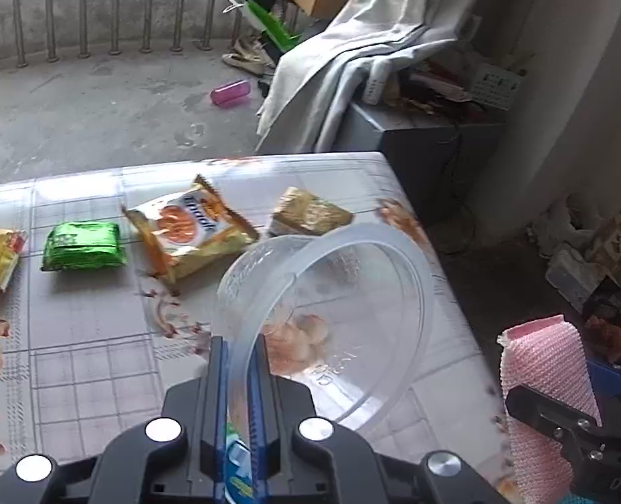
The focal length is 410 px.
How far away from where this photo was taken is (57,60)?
146.1 cm

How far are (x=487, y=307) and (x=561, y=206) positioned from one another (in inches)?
25.11

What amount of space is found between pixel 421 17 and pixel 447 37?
0.261ft

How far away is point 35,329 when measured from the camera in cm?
28.8

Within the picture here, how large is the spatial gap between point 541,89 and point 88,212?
125.8cm

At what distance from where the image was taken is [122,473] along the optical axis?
0.195 ft

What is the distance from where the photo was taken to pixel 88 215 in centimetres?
37.1

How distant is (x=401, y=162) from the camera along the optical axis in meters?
0.919

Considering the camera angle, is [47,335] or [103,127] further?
[103,127]

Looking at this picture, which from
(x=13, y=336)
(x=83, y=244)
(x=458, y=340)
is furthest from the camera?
(x=458, y=340)

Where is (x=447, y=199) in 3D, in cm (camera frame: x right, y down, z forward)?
(41.9, -15.5, 119.7)

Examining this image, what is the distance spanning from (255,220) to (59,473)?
38.2cm

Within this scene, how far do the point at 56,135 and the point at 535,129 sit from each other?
1.538 metres

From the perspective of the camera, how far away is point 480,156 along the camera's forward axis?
1128 millimetres

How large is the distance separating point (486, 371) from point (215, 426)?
0.387 m

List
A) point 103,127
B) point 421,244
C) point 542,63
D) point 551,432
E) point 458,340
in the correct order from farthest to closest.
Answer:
point 103,127 → point 542,63 → point 421,244 → point 458,340 → point 551,432

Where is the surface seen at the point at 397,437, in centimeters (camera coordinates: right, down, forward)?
(8.1, 15.7, 32.5)

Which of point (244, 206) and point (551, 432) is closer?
point (551, 432)

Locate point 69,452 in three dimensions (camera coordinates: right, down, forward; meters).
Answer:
(-0.169, 0.150, 0.238)

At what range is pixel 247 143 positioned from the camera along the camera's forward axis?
134.7 centimetres

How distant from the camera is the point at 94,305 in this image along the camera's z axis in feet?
1.055

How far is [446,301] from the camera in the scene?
442 millimetres
